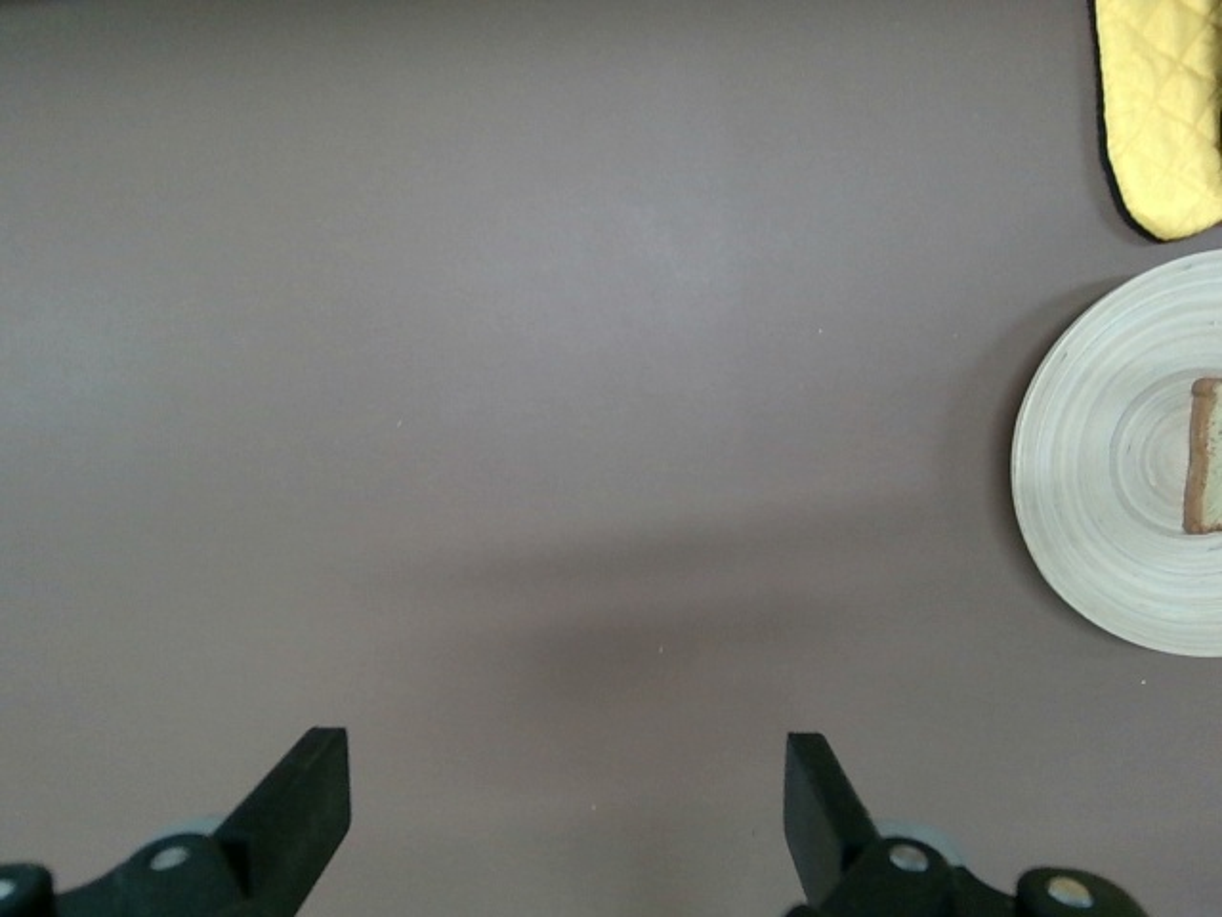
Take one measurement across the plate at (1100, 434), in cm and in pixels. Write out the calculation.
Real span ≈ 25.8 cm
Edge pixels: (1116, 291), (1116, 633)
Span in the image = 633 - 291 = 342 px
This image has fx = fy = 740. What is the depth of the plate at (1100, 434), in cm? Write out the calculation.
Depth = focal length * real span / span in the image = 740 * 25.8 / 342 = 55.8 cm
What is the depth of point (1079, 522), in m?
0.56
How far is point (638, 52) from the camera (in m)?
0.54
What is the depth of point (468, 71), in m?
0.55
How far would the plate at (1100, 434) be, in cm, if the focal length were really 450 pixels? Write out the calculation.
Depth = focal length * real span / span in the image = 450 * 25.8 / 342 = 33.9 cm
